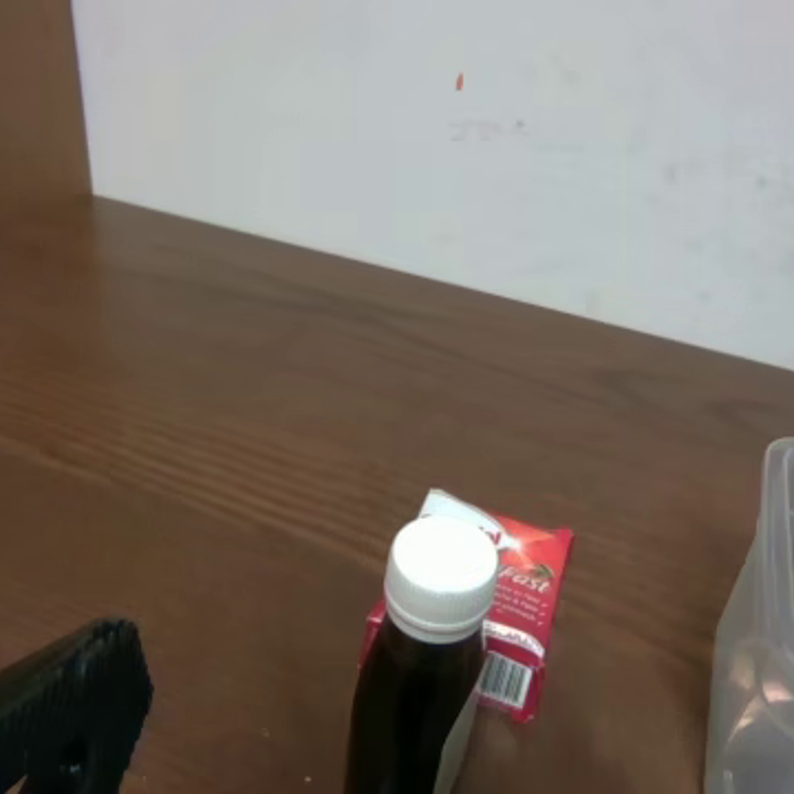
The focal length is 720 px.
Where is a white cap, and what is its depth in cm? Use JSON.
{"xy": [442, 574], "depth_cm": 18.7}
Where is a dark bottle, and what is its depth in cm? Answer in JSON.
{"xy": [422, 669], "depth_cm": 19.2}
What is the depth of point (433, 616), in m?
0.18
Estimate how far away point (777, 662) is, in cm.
20.6
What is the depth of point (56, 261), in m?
0.57
